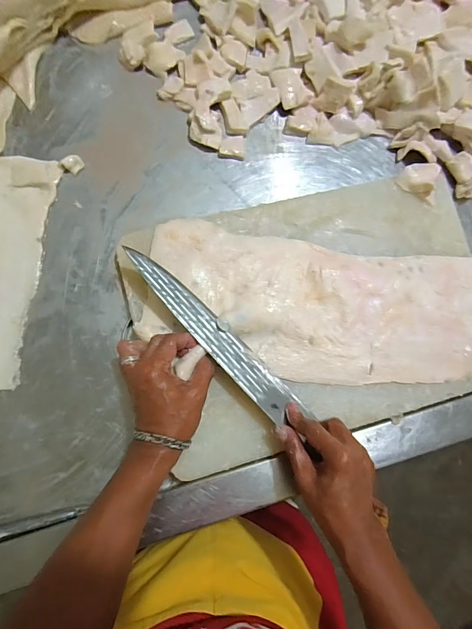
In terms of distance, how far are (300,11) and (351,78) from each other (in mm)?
108

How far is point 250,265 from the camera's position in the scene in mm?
440

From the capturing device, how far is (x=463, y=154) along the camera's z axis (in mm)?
510

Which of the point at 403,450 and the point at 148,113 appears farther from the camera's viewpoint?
the point at 148,113

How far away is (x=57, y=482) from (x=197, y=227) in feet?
1.098

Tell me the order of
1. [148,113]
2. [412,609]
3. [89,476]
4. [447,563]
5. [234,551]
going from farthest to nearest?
[447,563]
[148,113]
[234,551]
[89,476]
[412,609]

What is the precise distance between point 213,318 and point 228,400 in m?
0.097

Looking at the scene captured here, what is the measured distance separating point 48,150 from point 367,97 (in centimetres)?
40.5

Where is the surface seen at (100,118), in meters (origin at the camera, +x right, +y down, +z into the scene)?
(-0.171, -0.246, 0.500)

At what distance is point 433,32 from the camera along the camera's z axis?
0.505 metres

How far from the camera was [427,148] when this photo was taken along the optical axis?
19.08 inches

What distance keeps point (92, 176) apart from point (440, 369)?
496mm

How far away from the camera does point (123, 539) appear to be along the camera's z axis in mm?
304

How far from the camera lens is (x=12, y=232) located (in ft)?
1.468

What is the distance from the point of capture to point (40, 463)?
399 mm

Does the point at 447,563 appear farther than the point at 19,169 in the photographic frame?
Yes

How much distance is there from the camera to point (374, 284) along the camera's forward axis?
44.5cm

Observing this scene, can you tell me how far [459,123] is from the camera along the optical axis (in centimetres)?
50.2

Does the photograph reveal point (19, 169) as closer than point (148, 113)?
Yes

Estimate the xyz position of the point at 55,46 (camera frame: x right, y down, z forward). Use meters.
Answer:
(-0.225, -0.330, 0.502)

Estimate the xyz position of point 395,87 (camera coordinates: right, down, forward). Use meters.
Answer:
(0.199, -0.276, 0.470)

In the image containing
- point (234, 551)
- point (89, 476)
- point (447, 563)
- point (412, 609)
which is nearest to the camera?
point (412, 609)

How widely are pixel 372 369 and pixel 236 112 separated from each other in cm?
37.1
